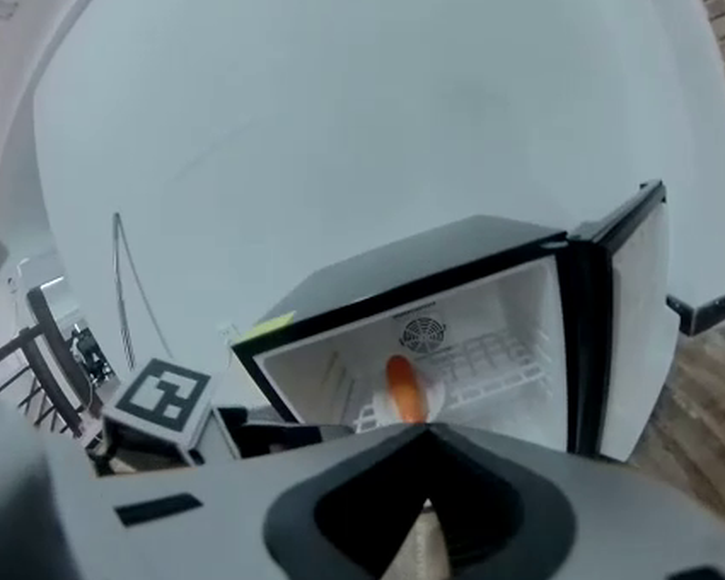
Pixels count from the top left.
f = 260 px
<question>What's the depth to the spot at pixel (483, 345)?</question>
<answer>44.5 cm</answer>
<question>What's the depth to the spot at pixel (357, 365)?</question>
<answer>53.6 cm</answer>
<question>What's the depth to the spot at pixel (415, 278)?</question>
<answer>25.9 cm</answer>
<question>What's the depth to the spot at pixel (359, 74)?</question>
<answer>48.9 cm</answer>
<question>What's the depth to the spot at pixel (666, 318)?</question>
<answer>29.5 cm</answer>
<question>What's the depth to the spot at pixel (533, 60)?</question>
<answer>37.7 cm</answer>
